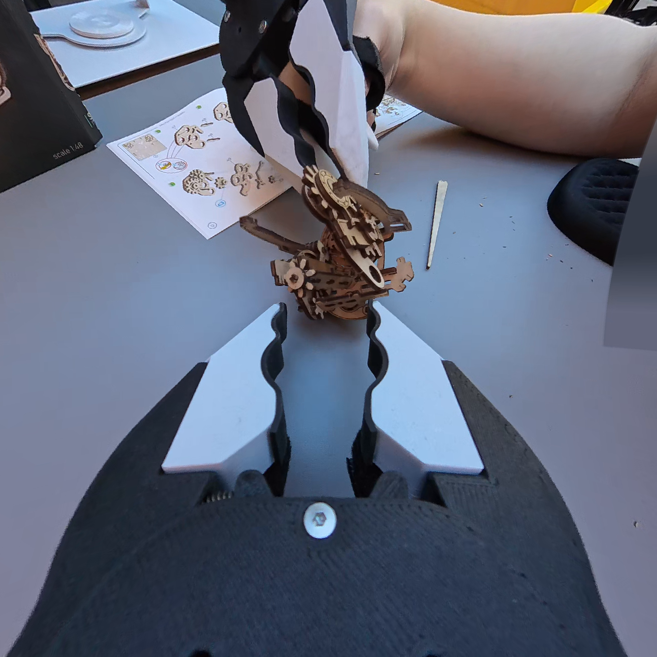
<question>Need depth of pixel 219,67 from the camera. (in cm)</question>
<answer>30.7 cm</answer>
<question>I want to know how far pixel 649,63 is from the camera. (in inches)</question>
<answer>9.2 in</answer>
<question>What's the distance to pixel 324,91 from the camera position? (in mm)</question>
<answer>135 mm</answer>
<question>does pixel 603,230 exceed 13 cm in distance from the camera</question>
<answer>Yes</answer>
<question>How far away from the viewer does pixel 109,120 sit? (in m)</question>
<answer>0.250 m</answer>
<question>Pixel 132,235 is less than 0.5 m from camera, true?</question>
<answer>Yes</answer>
